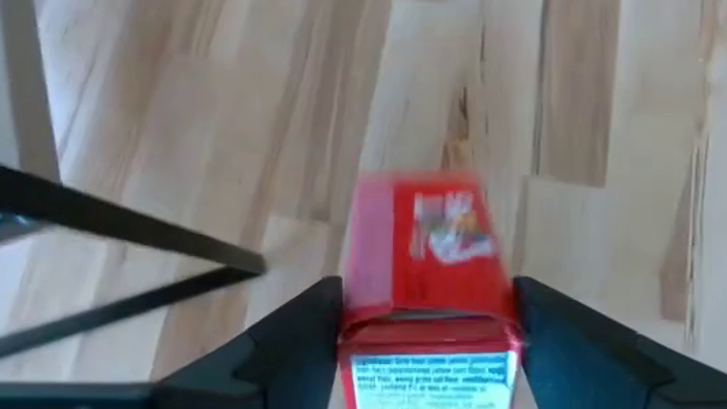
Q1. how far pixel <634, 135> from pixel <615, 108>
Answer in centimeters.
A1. Roughly 1.8 cm

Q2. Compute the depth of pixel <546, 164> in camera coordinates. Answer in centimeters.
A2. Roughly 22.8 cm

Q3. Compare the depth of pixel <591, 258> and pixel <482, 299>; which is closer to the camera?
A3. Pixel <482, 299>

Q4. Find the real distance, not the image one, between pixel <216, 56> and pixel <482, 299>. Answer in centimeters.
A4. Roughly 23.4 cm

